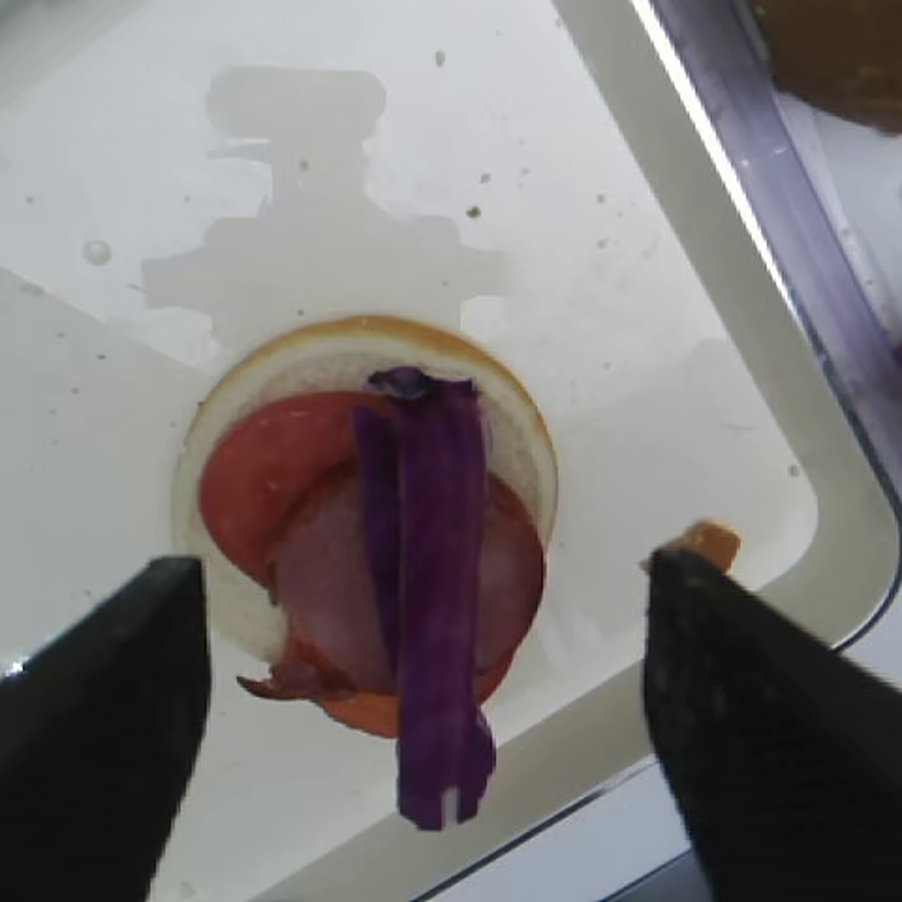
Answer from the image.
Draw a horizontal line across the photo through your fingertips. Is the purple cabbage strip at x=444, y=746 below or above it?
below

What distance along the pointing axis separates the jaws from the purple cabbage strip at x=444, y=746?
~43 mm

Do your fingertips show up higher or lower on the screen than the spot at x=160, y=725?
higher

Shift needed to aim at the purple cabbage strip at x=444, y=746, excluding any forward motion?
right 4 mm and down 59 mm

